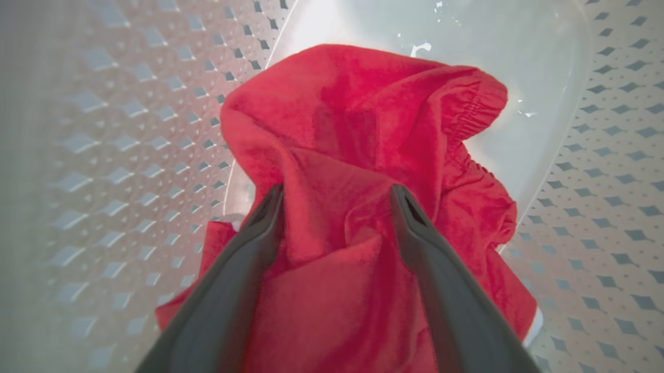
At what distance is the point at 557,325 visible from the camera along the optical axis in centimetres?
18.7

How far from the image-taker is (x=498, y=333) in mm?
57

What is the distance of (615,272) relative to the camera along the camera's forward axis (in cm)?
15.6
